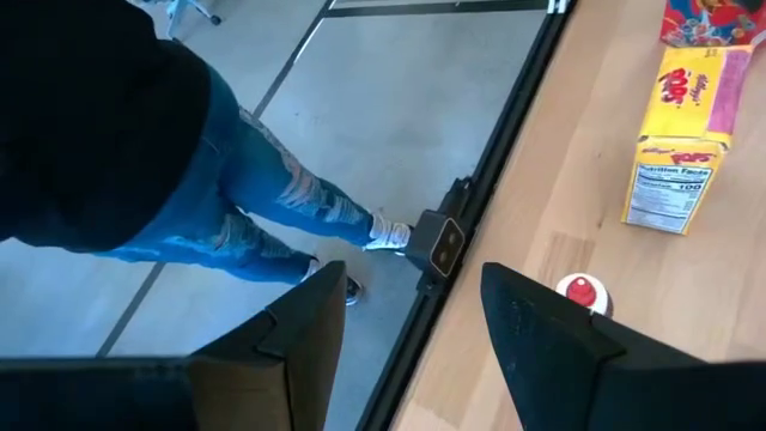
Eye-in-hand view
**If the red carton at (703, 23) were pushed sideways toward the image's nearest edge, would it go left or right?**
right

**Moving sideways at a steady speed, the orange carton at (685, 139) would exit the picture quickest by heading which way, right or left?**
right

